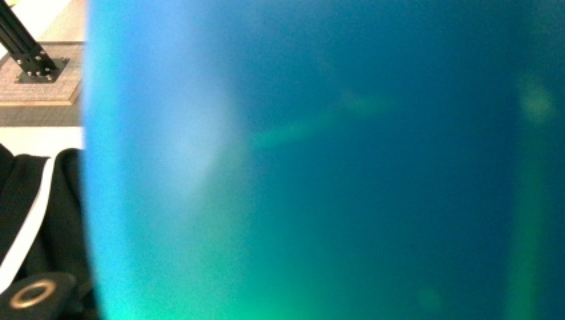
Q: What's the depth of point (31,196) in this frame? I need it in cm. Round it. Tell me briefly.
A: Along the camera's viewing axis, point (31,196) is 32cm out.
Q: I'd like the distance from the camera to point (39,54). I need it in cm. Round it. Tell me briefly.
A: The distance between the lens and point (39,54) is 130cm.
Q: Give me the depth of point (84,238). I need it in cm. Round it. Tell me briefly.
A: Along the camera's viewing axis, point (84,238) is 32cm out.
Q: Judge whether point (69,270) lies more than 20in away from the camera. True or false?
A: false
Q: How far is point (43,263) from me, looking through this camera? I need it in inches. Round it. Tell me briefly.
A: In this image, the depth of point (43,263) is roughly 11in.
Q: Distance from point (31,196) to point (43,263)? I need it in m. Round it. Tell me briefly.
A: The segment joining point (43,263) and point (31,196) has a length of 0.08m.
